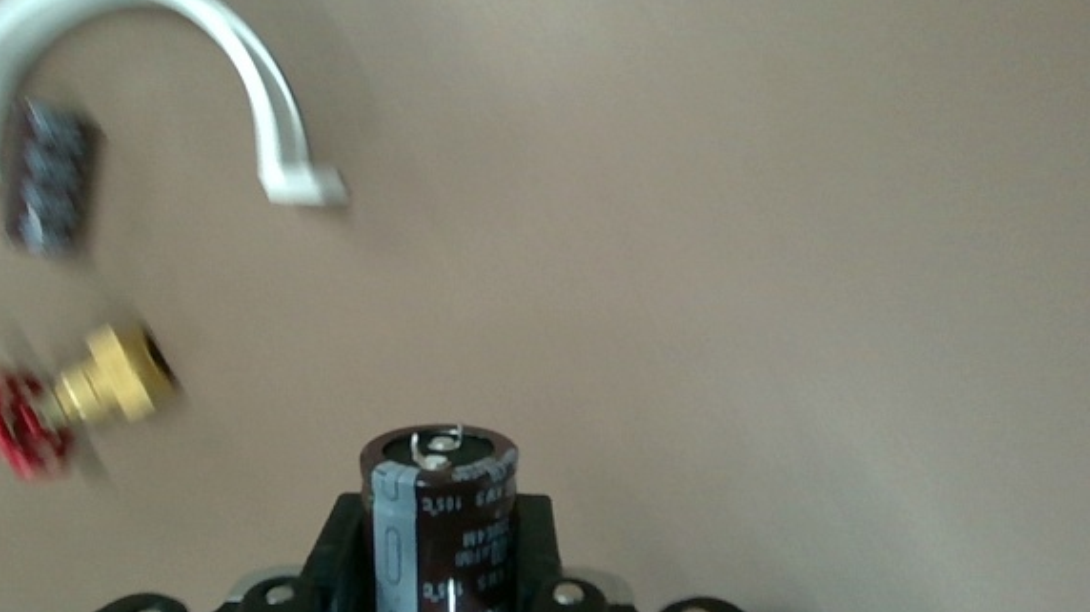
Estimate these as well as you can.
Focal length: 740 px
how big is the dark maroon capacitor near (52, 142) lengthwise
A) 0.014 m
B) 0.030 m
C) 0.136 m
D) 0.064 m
D
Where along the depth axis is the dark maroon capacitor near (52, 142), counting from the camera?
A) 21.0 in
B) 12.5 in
B
